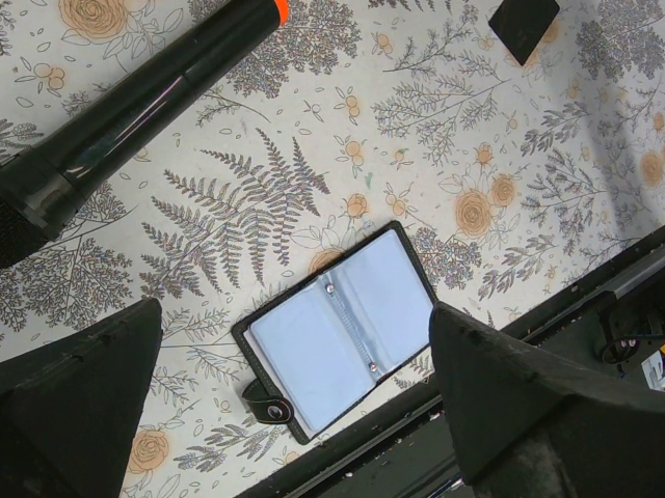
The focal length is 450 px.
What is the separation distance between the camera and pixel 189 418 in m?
0.289

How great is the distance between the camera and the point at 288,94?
325mm

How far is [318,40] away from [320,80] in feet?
0.098

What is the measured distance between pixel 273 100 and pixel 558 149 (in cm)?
29.2

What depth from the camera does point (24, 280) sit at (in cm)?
24.8

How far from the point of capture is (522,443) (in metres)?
0.088

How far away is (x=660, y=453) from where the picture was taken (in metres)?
0.056

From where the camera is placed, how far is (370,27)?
35.8 centimetres

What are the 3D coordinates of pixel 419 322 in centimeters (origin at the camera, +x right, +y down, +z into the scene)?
(6.9, 5.9, 36.3)

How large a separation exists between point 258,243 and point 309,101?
4.46 inches

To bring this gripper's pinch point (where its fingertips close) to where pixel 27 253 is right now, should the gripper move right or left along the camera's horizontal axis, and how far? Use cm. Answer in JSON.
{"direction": "left", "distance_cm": 14.7}

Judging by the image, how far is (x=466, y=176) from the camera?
15.68 inches

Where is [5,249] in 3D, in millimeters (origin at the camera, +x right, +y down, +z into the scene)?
(-165, 0, 212)

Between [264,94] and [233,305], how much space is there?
0.151 metres

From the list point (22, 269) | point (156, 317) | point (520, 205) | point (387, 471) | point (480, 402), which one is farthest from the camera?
point (520, 205)

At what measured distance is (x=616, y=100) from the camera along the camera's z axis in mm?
490

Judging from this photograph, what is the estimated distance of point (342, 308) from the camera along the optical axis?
33.5 centimetres

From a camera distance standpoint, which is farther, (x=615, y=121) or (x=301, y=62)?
(x=615, y=121)

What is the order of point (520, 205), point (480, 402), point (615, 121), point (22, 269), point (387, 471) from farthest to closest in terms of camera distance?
point (615, 121) > point (520, 205) > point (387, 471) > point (22, 269) > point (480, 402)

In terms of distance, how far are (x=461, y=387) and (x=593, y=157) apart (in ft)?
1.448

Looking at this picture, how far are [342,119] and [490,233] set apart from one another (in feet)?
0.563

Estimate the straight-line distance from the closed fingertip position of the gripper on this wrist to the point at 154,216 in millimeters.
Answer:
173

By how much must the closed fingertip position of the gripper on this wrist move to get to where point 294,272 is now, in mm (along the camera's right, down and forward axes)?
(-14, -3, 176)

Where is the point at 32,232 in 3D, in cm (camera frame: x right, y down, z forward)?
(-15.3, -0.8, 21.5)

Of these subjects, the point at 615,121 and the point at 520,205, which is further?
the point at 615,121

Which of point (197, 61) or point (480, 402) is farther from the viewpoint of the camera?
point (197, 61)

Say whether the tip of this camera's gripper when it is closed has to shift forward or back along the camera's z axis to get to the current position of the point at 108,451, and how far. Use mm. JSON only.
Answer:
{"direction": "back", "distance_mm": 45}
